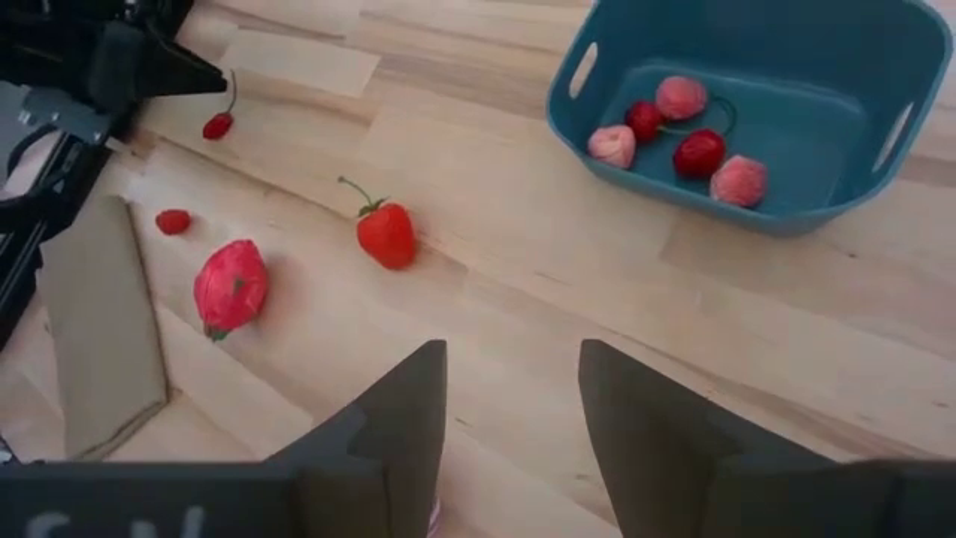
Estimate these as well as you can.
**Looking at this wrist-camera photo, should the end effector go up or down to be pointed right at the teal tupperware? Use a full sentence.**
To line up on the teal tupperware, the camera view shows the gripper should go up.

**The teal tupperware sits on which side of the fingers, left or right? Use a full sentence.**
In the photo, the teal tupperware is found to the right of the gripper.

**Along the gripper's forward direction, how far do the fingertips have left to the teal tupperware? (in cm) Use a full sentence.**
To be level with the teal tupperware, the gripper must still advance 19.1 centimeters.

